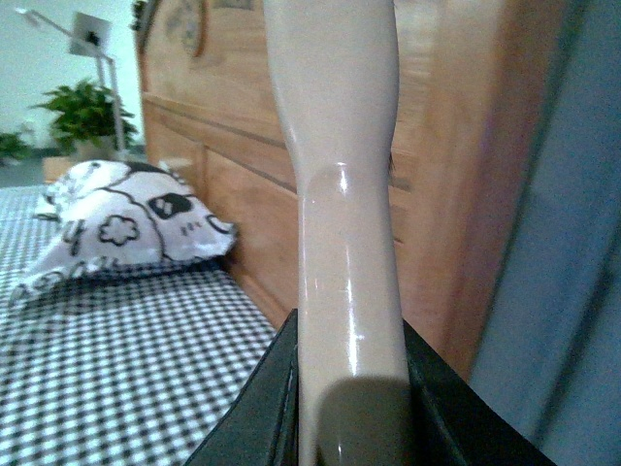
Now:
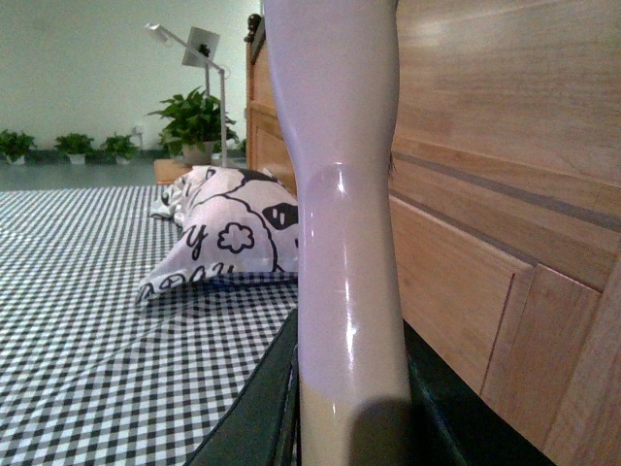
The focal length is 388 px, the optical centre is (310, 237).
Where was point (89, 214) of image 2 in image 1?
hidden
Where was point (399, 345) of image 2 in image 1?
on the gripper
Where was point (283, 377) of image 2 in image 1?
on the gripper
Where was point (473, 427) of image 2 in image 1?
on the gripper
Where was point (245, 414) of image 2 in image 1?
on the gripper
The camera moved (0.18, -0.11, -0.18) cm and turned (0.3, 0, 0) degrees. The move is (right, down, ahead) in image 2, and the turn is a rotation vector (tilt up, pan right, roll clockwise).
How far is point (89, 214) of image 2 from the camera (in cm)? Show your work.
Match in image 1: hidden, so can't triangulate
Estimated depth ≈ 117.8 cm
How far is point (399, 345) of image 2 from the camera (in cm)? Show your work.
Match in image 1: it moves with the camera, so can't triangulate
Estimated depth ≈ 7.9 cm
